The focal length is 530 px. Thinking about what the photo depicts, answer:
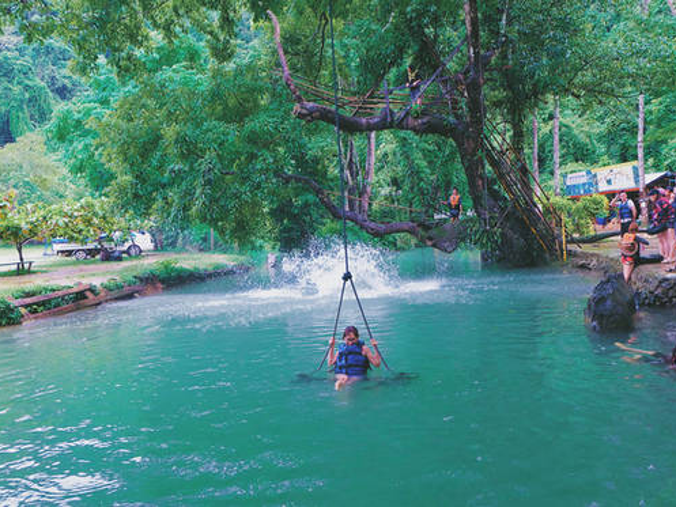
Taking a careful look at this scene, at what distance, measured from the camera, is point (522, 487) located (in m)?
4.53

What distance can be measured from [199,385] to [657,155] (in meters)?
42.7

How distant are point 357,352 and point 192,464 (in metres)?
3.03

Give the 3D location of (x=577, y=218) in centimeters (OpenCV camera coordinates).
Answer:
(1306, -193, 2836)

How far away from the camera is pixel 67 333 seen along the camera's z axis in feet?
46.5

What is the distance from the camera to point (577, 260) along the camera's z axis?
65.4 feet

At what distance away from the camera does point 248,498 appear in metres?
4.74

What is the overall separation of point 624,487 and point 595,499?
0.35 meters

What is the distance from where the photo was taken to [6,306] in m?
16.0

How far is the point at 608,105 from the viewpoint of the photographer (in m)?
28.8

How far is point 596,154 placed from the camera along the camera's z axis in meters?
46.8

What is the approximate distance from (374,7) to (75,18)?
10.4 meters

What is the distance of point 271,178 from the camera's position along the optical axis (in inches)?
847

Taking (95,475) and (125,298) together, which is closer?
(95,475)

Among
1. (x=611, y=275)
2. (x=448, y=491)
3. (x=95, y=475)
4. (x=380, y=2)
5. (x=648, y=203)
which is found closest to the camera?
(x=448, y=491)

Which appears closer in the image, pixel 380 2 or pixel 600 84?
pixel 380 2

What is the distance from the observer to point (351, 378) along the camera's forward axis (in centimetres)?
783

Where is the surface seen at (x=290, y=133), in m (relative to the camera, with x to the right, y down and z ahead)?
(-1.96, -4.96, 22.06)

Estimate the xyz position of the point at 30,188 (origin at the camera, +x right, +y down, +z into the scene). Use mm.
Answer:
(-29091, -6195, 51655)

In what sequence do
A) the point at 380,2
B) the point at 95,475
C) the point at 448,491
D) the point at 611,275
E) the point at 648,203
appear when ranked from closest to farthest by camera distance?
the point at 448,491 → the point at 95,475 → the point at 611,275 → the point at 380,2 → the point at 648,203

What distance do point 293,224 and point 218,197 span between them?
29.5 ft

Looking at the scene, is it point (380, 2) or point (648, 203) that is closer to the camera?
point (380, 2)

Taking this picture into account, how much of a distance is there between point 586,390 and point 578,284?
1041 cm
